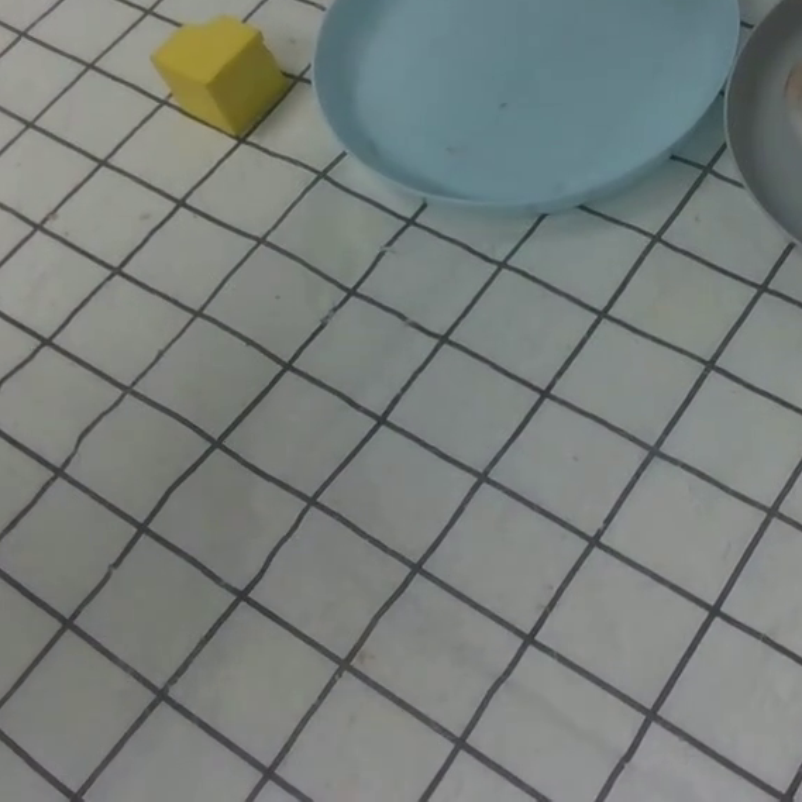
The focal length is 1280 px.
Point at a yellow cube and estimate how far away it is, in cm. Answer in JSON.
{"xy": [227, 81], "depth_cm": 54.7}
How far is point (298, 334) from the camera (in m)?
0.505
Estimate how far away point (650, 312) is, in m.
0.489
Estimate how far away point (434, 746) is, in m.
0.411
